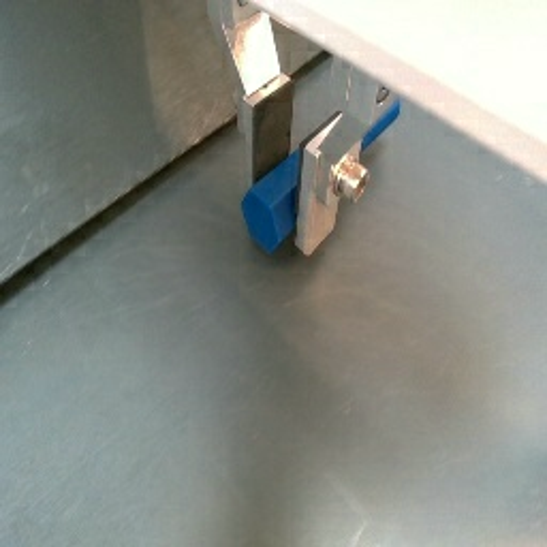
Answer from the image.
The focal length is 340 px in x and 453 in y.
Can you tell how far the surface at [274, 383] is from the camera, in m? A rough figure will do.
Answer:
0.12 metres, roughly.
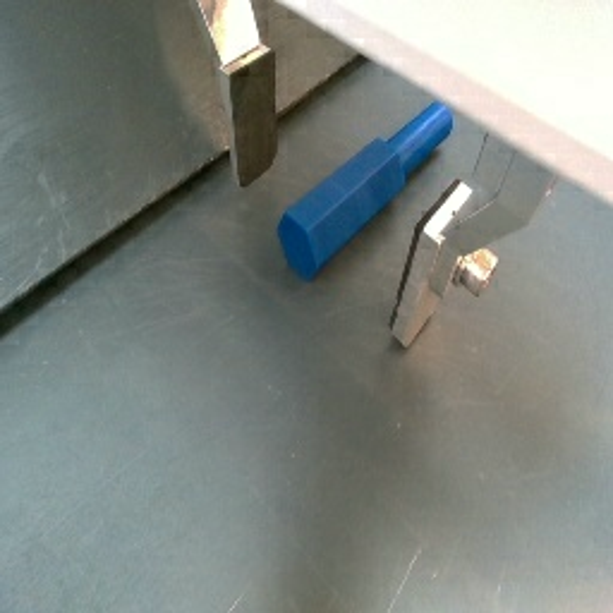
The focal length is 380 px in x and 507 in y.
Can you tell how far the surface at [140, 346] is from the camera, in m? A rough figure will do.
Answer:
0.13 metres, roughly.
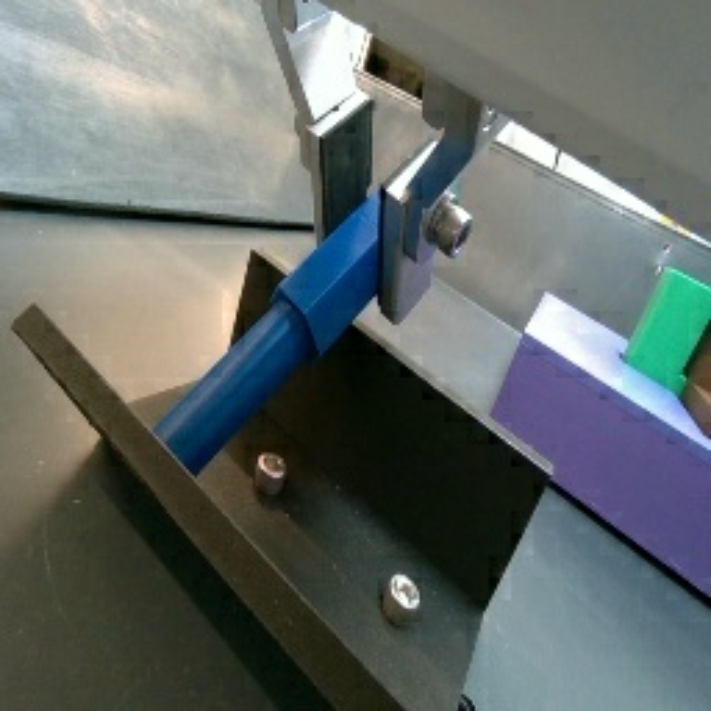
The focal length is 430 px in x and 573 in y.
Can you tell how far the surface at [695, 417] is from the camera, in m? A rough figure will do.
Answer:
0.25 metres, roughly.
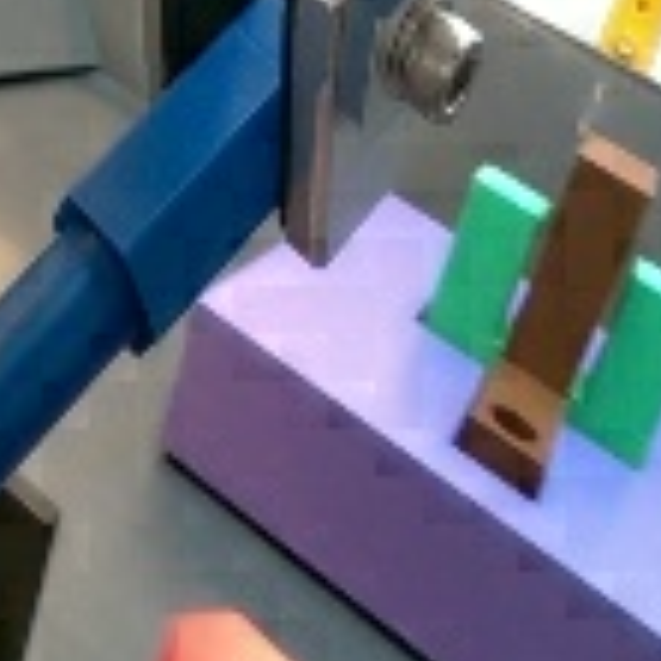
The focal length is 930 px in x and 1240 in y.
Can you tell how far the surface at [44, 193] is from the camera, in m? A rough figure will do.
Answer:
0.49 metres, roughly.
